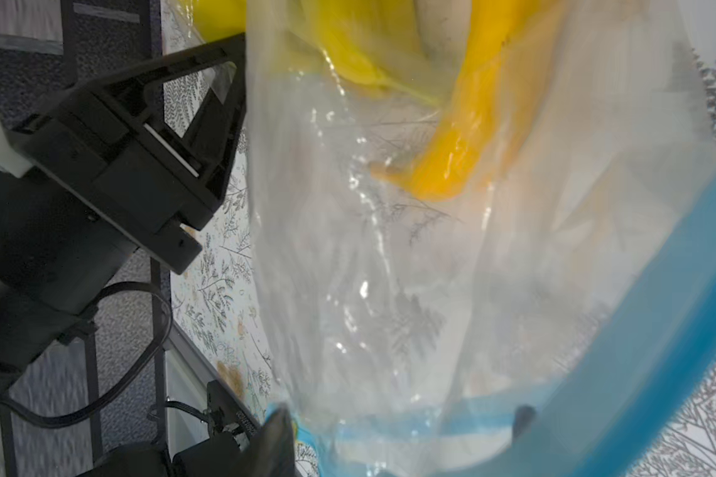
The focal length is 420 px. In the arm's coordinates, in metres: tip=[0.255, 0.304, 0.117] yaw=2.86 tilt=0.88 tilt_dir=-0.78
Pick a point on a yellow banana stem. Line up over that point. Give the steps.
Yellow banana stem: at (501, 52)
Going straight down, the gripper lands at: (598, 310)
Offset right in the image ≈ -0.028 m
Offset up in the image ≈ 0.094 m
Image right, in the arm's axes = (cos(yaw), sin(yaw)) = (cos(2.86), sin(2.86)) = (-0.961, 0.278)
Image up, in the arm's axes = (-sin(yaw), cos(yaw)) = (-0.278, -0.961)
Move = offset right × image right + offset up × image up = -0.028 × (-0.961, 0.278) + 0.094 × (-0.278, -0.961) = (0.001, -0.098) m
Target = tip + move = (0.255, 0.304) + (0.001, -0.098) = (0.256, 0.206) m
Distance to move = √(0.001² + (-0.098)²) = 0.098 m
Lined up already (within 0.02 m)? 0.098 ≥ 0.02, so no
